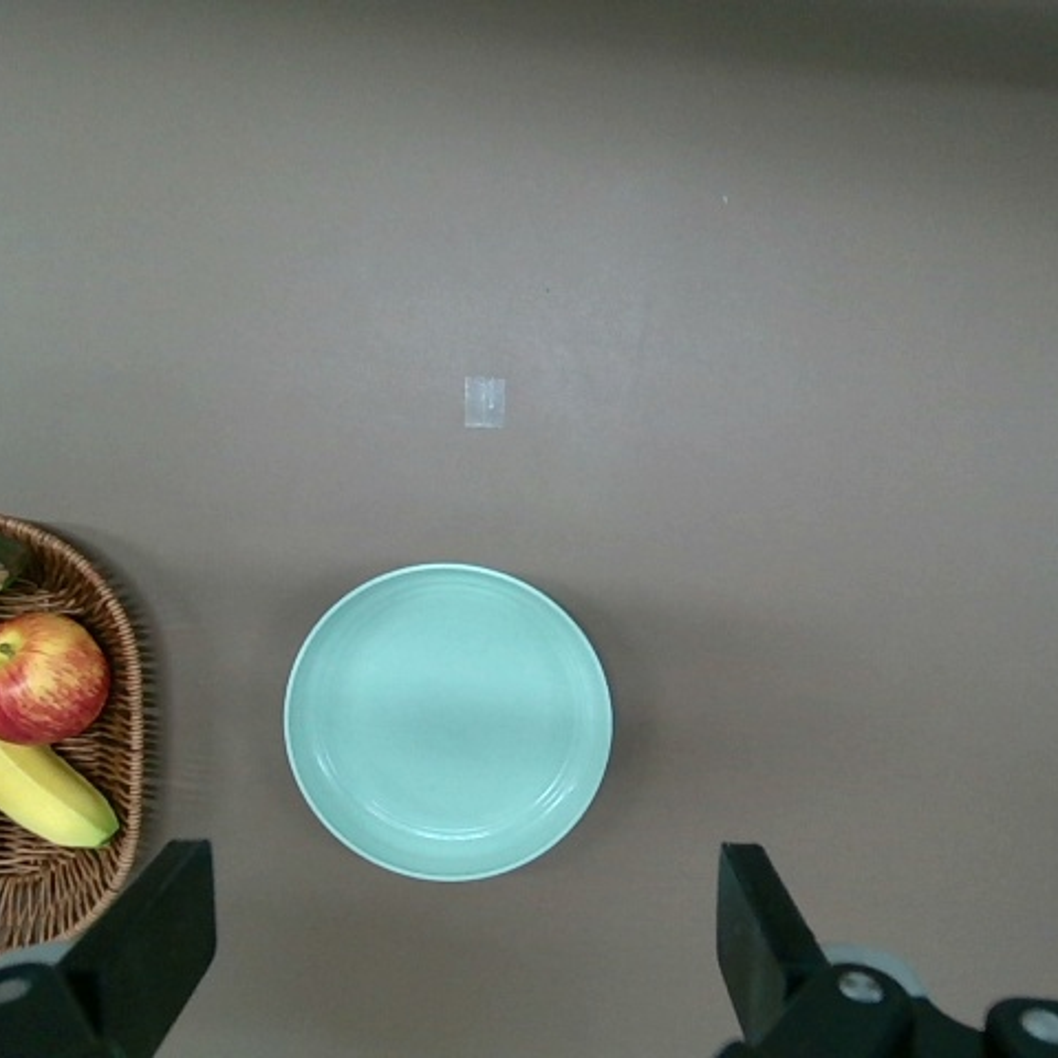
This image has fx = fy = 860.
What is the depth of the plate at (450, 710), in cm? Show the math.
True size ≈ 19.7 cm
Opposite edges: (285, 722), (611, 722)
Size in the image = 611 - 285 = 326 px
Distance from the camera = focal length * true size / size in the image = 860 * 19.7 / 326 = 52.0 cm
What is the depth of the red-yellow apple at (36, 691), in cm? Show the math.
True size ≈ 7.6 cm
Opposite edges: (2, 622), (61, 740)
Size in the image = sqrt((61 - 2)^2 + (740 - 622)^2) = 132 px
Distance from the camera = focal length * true size / size in the image = 860 * 7.6 / 132 = 49.5 cm
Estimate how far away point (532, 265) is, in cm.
51.1
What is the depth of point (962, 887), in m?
0.54
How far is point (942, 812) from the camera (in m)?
0.54
